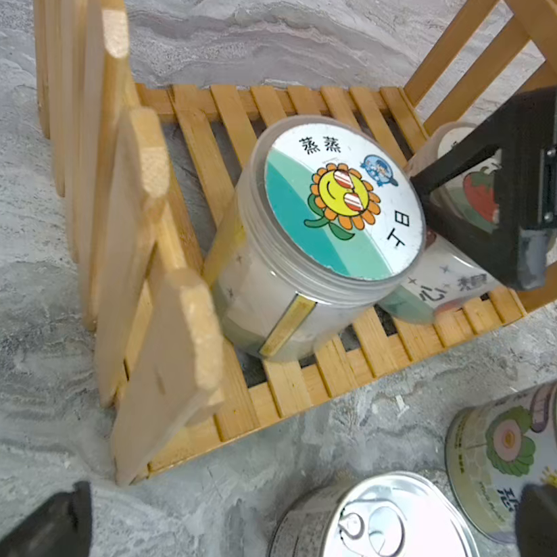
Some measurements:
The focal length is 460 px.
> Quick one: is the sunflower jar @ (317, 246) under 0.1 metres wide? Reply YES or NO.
YES
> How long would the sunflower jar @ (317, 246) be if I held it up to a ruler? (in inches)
4.4 inches
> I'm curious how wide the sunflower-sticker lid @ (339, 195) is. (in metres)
0.074 metres
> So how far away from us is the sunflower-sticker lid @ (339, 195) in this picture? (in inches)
7.4 inches
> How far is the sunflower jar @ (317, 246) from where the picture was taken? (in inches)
6.8 inches
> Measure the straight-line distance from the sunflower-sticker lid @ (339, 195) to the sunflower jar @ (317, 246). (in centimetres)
2.8 centimetres
